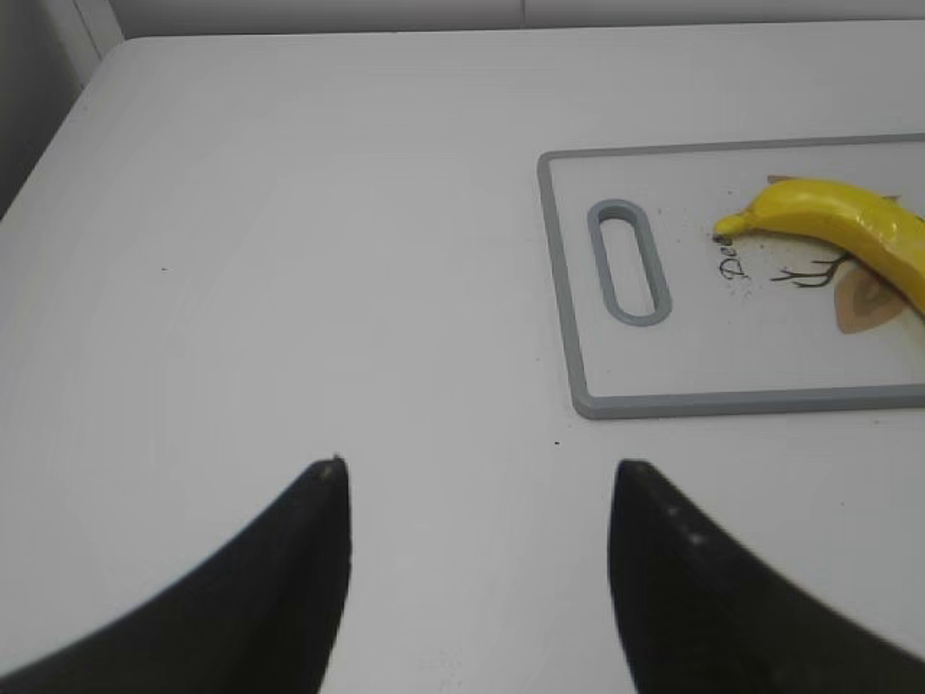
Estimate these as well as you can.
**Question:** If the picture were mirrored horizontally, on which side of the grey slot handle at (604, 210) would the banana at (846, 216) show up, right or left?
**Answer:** Left

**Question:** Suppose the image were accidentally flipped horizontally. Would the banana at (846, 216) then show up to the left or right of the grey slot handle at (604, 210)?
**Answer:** Left

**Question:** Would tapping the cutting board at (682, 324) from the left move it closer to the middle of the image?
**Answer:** No

